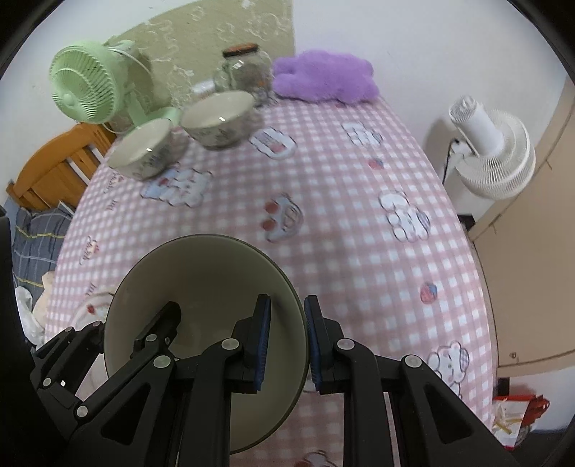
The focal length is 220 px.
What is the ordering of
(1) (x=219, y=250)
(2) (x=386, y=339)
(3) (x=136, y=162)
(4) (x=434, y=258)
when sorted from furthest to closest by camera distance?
(3) (x=136, y=162), (4) (x=434, y=258), (2) (x=386, y=339), (1) (x=219, y=250)

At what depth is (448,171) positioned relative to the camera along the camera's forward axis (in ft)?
1.561

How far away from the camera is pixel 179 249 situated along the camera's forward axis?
0.404 feet

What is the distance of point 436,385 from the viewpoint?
0.050 m

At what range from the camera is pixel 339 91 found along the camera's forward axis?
0.364 metres

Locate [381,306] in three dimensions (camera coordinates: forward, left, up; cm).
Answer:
(20.7, -9.9, -6.2)

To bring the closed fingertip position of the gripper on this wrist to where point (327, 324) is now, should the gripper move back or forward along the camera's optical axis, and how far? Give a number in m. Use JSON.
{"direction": "back", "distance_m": 0.038}

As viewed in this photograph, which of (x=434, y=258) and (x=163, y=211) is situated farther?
(x=163, y=211)

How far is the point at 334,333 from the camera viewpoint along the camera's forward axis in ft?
0.279

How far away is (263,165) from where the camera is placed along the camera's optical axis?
12.13 inches

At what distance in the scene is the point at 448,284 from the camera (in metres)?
0.208

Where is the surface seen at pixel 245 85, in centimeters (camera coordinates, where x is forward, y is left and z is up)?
(34.5, 7.8, 31.5)

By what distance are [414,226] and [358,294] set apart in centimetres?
11.9

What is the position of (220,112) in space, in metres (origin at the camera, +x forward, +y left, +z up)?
(0.326, 0.114, 0.236)

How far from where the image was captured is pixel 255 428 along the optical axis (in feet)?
0.281

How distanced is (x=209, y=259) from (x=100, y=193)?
413mm

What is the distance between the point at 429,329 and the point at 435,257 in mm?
89

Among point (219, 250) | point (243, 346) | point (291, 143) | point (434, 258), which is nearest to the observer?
point (243, 346)

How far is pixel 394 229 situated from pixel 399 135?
0.218 metres

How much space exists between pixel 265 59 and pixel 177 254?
499 millimetres

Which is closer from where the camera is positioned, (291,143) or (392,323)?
(392,323)

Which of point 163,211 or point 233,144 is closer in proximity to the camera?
point 163,211

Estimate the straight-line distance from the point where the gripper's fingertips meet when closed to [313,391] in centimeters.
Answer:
11.4

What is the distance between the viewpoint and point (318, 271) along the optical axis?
0.755 ft

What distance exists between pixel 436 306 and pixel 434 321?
0.018 m

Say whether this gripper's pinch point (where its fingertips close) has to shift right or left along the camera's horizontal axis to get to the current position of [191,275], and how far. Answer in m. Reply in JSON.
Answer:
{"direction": "left", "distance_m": 0.061}

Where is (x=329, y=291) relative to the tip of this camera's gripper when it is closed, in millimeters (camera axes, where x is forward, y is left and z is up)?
(90, -43, -10)
